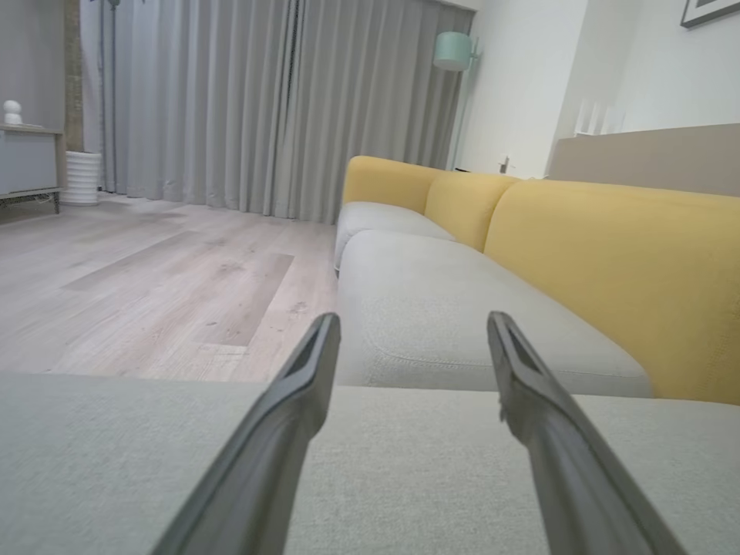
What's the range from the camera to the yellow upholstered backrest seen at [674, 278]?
0.67 metres
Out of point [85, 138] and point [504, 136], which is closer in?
point [504, 136]
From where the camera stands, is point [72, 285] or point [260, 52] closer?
point [72, 285]
